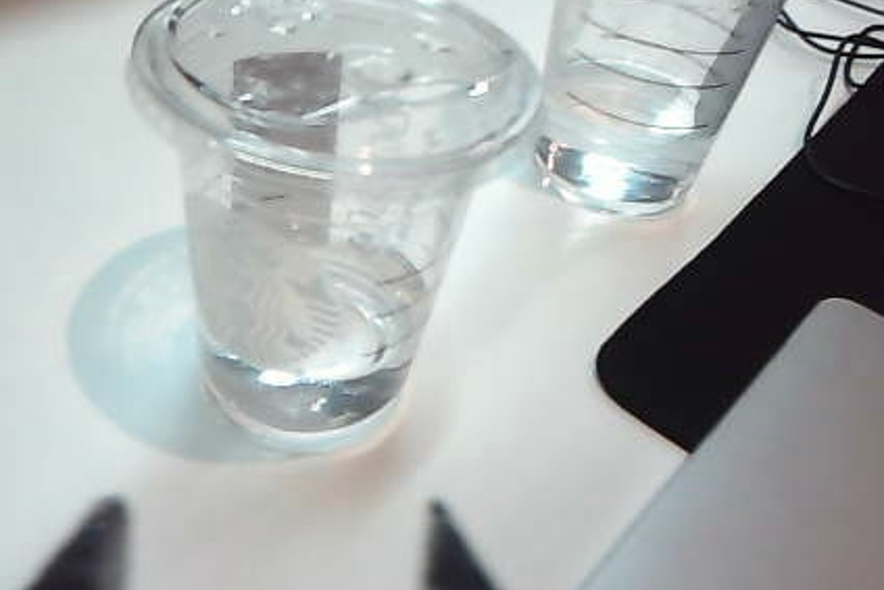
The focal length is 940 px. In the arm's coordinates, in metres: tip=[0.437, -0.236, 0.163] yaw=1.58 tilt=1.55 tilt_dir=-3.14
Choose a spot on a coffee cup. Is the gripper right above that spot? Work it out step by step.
Coffee cup: pixel (320, 224)
Going straight down, the gripper lands: below the picture
Gap right in the picture ≈ 0.000 m
Gap up in the picture ≈ 0.115 m
Picture right, in the arm's axes = (cos(yaw), sin(yaw)) = (cos(1.58), sin(1.58)) = (-0.009, 1.000)
Picture up, in the arm's axes = (-sin(yaw), cos(yaw)) = (-1.000, -0.009)
Move = gap right · picture right + gap up · picture up = 0.000 · (-0.009, 1.000) + 0.115 · (-1.000, -0.009) = (-0.115, -0.001) m
Target = tip + move = (0.437, -0.236) + (-0.115, -0.001) = (0.322, -0.237) m
Length of the move = √((-0.115)² + (-0.001)²) = 0.115 m
Lined up (within 0.02 m)? 0.115 ≥ 0.02, so no
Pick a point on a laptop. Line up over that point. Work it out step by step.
Laptop: pixel (851, 513)
Going straight down, the gripper lands: below the picture
Gap right in the picture ≈ 0.135 m
Gap up in the picture ≈ 0.097 m
Picture right, in the arm's axes = (cos(yaw), sin(yaw)) = (cos(1.58), sin(1.58)) = (-0.009, 1.000)
Picture up, in the arm's axes = (-sin(yaw), cos(yaw)) = (-1.000, -0.009)
Move = gap right · picture right + gap up · picture up = 0.135 · (-0.009, 1.000) + 0.097 · (-1.000, -0.009) = (-0.098, 0.134) m
Target = tip + move = (0.437, -0.236) + (-0.098, 0.134) = (0.339, -0.102) m
Length of the move = √((-0.098)² + 0.134²) = 0.166 m
Lined up before the move (within 0.02 m)? 0.166 ≥ 0.02, so no
